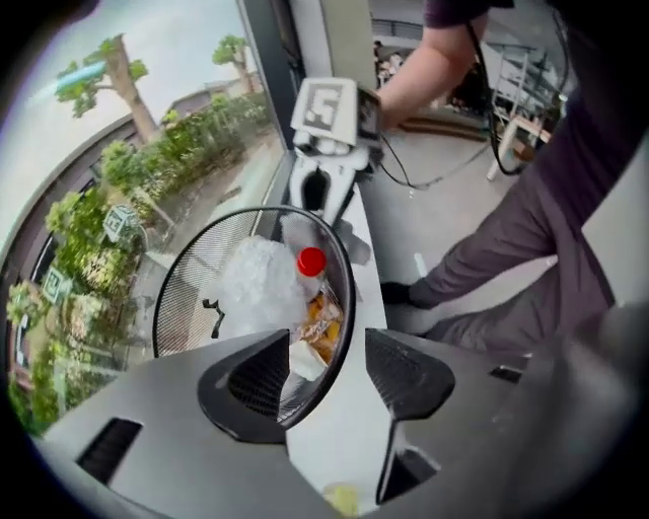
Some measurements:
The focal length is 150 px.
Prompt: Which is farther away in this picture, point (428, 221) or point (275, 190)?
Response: point (428, 221)

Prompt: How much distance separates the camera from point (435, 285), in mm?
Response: 435

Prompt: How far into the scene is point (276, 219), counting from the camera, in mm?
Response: 437

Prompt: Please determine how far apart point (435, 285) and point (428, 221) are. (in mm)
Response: 652

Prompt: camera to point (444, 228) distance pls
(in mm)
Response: 852

